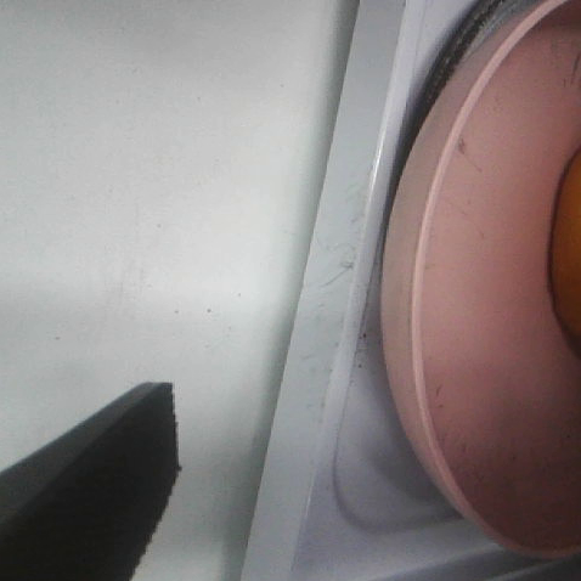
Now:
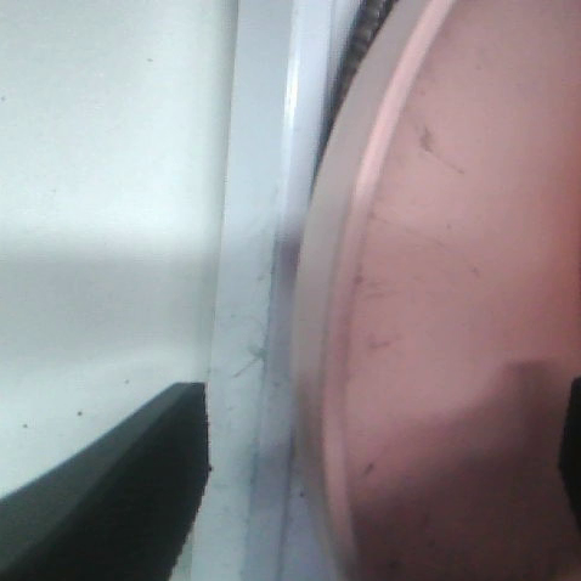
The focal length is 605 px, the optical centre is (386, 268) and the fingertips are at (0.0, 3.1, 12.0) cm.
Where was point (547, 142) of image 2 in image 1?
[530, 157]
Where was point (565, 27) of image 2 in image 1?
[548, 91]
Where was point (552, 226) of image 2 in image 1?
[529, 212]
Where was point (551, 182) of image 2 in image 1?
[531, 184]
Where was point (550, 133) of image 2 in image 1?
[532, 151]
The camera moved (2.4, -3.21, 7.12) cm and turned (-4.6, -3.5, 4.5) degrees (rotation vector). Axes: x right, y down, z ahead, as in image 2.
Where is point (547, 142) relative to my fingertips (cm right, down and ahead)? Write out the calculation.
Same point in image 1: (530, 157)
Lens distortion: small
Corrected for the turn = (530, 157) rotated by (4.6, 3.5, -4.5) degrees = (561, 91)
Shift in y = 91 − 142 = -51 px
Pixels from centre = 91 − 268 = -177 px
Depth = (focal length × move down − pixels from centre × move ahead) / shift = (605 × (-3.21) − (-177) × 7.12) / (-51) = (-1942.05 − (-1260.24)) / (-51) = -681.81 / (-51) = 13.4 cm
Right of the camera = (x − centre x) × depth / focal length = (547 − 386) × 13.4 / 605 = 3.6 cm
Down from the camera = (y − centre y) × depth / focal length = (142 − 268) × 13.4 / 605 = -2.8 cm
From the fingertips = (right, down, depth) − fingertips = (3.6, -2.8, 13.4) − (0.0, 3.1, 12.0) = (3.6, -5.9, 1.4) cm
Between the fingers? no
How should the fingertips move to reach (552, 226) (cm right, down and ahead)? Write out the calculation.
Same point in image 1: (529, 212)
Lens distortion: small
Corrected for the turn = (529, 212) rotated by (4.6, 3.5, -4.5) degrees = (564, 148)
Shift in y = 148 − 226 = -78 px
Pixels from centre = 148 − 268 = -120 px
Depth = (focal length × move down − pixels from centre × move ahead) / shift = (605 × (-3.21) − (-120) × 7.12) / (-78) = (-1942.05 − (-854.4)) / (-78) = -1087.65 / (-78) = 13.9 cm
Right of the camera = (x − centre x) × depth / focal length = (552 − 386) × 13.9 / 605 = 3.8 cm
Down from the camera = (y − centre y) × depth / focal length = (226 − 268) × 13.9 / 605 = -1.0 cm
From the fingertips = (right, down, depth) − fingertips = (3.8, -1.0, 13.9) − (0.0, 3.1, 12.0) = (3.8, -4.1, 1.9) cm
Between the fingers? no
